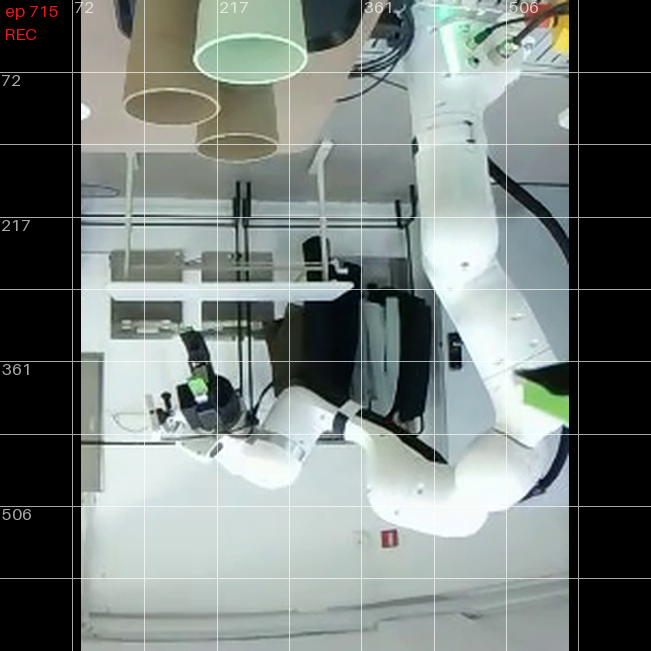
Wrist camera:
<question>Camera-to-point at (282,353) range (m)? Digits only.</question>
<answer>4.24</answer>
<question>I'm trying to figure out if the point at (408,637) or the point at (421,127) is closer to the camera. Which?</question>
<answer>point at (421,127)</answer>
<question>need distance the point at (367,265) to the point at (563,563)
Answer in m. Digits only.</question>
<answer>2.39</answer>
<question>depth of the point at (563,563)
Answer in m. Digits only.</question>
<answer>4.80</answer>
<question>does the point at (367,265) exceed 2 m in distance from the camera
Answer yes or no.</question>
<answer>yes</answer>
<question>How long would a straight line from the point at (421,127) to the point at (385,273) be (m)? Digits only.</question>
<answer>3.35</answer>
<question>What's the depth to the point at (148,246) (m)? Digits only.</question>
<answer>4.28</answer>
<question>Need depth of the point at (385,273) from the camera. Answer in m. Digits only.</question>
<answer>4.45</answer>
